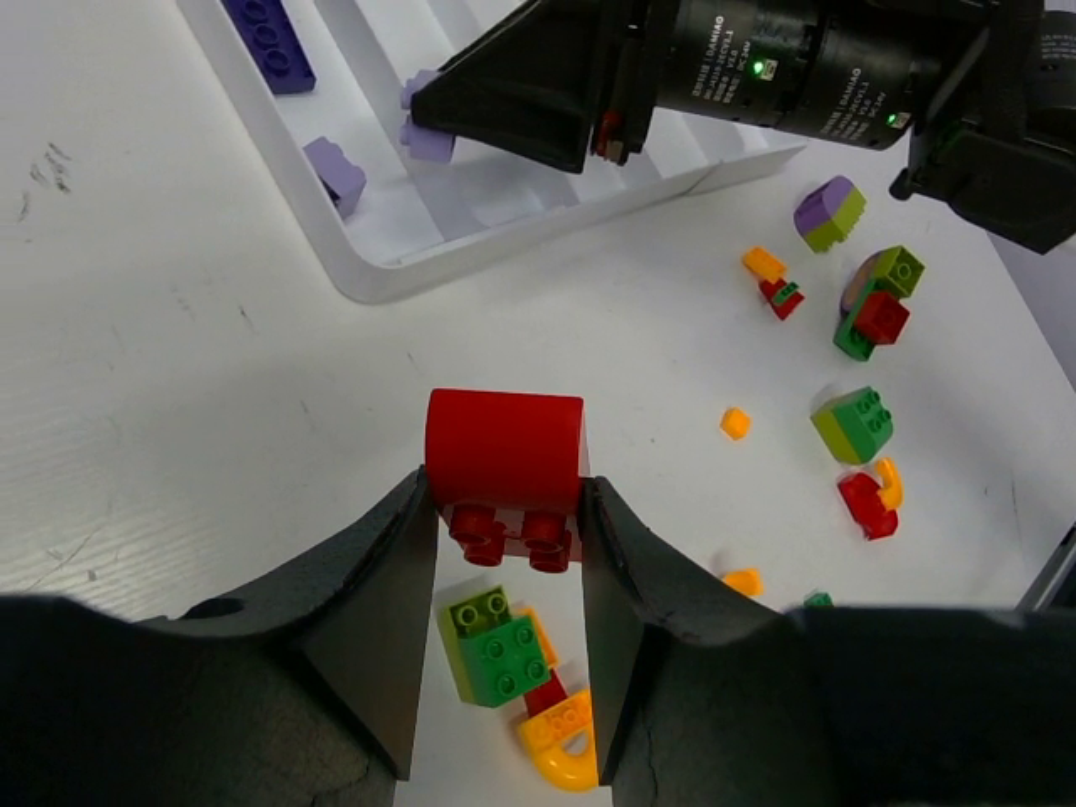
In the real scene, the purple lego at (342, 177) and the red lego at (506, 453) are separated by 10.1in, point to point.
